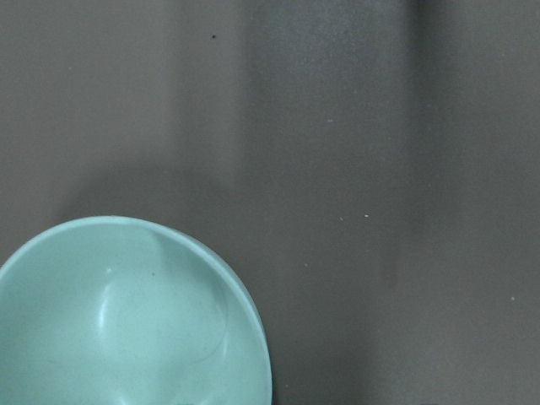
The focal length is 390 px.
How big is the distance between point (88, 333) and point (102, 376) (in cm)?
2.4

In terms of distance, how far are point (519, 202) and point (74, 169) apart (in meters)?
0.24

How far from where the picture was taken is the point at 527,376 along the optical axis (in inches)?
7.59

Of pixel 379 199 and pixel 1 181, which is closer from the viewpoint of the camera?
pixel 379 199

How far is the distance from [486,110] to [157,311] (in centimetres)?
19.5

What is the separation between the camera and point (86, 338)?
0.20 metres

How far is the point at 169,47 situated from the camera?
0.695 ft

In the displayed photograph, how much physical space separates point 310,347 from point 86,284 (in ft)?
0.39

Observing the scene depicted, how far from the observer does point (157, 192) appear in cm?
21.5

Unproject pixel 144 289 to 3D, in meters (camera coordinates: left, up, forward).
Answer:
(0.066, -0.046, 0.204)

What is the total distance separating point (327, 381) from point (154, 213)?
130mm

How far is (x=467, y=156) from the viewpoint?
0.19m

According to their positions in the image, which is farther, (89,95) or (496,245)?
(89,95)

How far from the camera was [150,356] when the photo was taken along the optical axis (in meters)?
0.20

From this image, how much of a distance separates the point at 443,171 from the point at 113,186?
0.577 ft

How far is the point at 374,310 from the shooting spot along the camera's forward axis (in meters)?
0.20

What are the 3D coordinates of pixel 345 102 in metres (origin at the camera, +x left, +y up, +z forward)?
(-0.038, 0.051, 0.200)

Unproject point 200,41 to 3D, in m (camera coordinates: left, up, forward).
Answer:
(0.038, 0.086, 0.209)

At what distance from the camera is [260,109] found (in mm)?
206

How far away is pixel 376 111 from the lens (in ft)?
0.65
